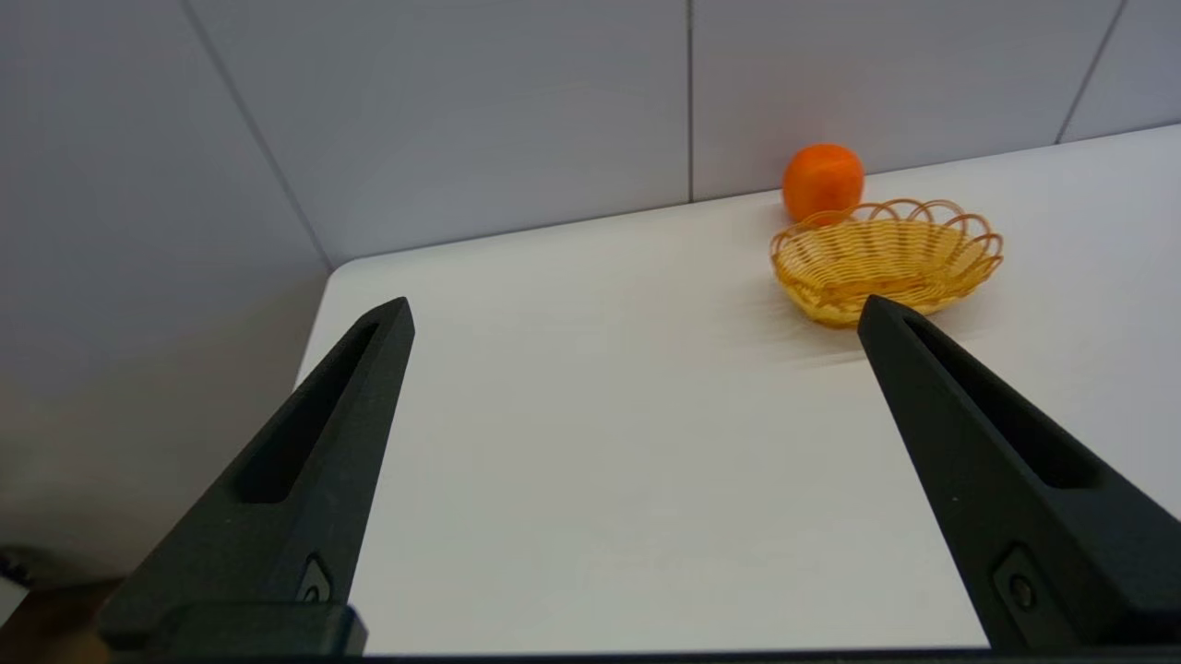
what depth is the basket at
A rough figure will do.
Answer:
Approx. 0.52m.
How wide is the orange, so I know how far to open the claw? A rough figure will do.
Answer:
Approx. 0.07m.
